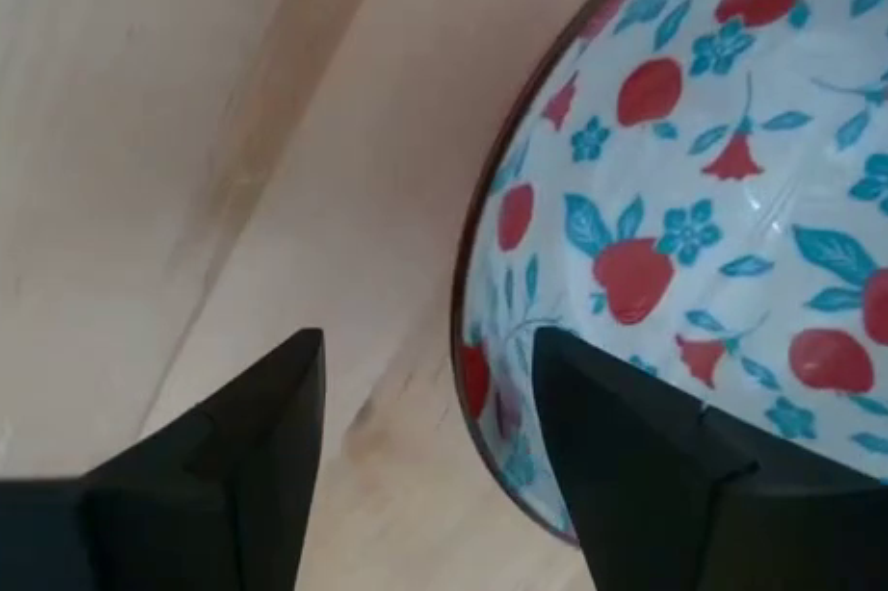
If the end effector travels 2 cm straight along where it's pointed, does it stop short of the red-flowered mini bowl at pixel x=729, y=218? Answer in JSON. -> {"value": true}
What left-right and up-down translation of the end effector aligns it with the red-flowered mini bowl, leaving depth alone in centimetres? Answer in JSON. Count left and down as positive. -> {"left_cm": -7.0, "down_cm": -1.5}
